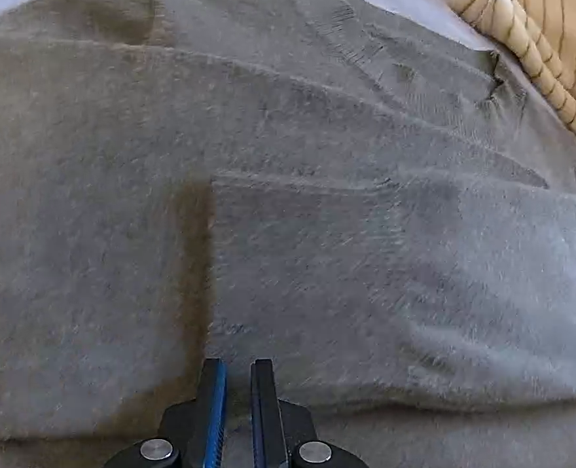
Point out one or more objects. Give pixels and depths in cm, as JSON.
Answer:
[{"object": "grey knit sweater", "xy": [120, 188], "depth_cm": 12.9}]

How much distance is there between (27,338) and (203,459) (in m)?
0.073

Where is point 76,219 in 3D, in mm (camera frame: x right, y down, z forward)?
(-69, -6, 120)

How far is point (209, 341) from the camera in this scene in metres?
0.123

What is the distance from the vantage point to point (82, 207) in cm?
12.2

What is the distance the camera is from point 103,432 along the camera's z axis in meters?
0.104

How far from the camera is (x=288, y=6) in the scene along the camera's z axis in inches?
7.66

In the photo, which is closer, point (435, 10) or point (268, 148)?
point (268, 148)

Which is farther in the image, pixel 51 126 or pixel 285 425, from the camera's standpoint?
pixel 51 126

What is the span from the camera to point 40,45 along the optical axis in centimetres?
13.1

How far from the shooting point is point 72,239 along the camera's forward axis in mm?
117

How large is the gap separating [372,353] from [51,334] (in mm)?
110

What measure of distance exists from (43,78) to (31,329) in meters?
0.095

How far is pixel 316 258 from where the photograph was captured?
0.472ft

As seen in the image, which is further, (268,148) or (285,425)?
(268,148)

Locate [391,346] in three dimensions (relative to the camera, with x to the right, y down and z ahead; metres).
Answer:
(0.039, 0.041, 0.144)

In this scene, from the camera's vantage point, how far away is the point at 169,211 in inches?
5.26

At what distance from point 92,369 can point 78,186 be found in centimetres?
6.1
